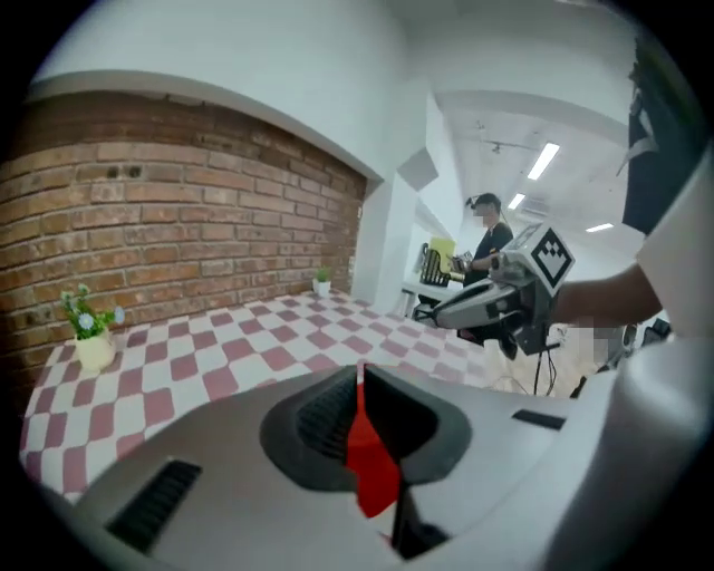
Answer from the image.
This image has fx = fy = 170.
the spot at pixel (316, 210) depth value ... 75.6 centimetres
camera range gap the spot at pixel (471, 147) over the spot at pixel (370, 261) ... 113.6 centimetres
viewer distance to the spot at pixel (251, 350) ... 36.9 centimetres
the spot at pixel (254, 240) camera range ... 56.6 centimetres
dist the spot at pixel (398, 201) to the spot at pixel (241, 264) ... 93.0 centimetres
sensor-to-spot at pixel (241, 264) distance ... 54.9 centimetres
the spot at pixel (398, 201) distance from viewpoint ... 98.1 centimetres
